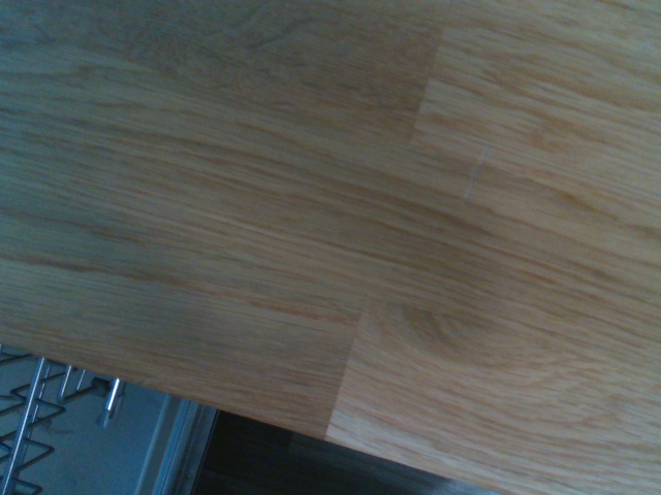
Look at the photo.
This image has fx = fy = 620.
How far does the camera sit from the spot at (116,315)?

18.7 cm.

how far is it the spot at (597,452) to the spot at (633,459)

1.1 cm.

Tell me the distance from the viewpoint to the spot at (147,328).

18.7 cm.

What distance is there between the spot at (147,328) and the spot at (93,331)?

1.6 cm.

How far would I have to move to get from the spot at (116,315) to the spot at (1,193) in a straight line?

4.9 cm.

Is distance camera to the spot at (597,452) smaller than 38 cm? (yes/no)

Yes.

quick q: the spot at (1,193) under 13 cm from the cam? (yes/no)

No.

Guess how far the spot at (131,331) is from the lens.

18.7 cm.

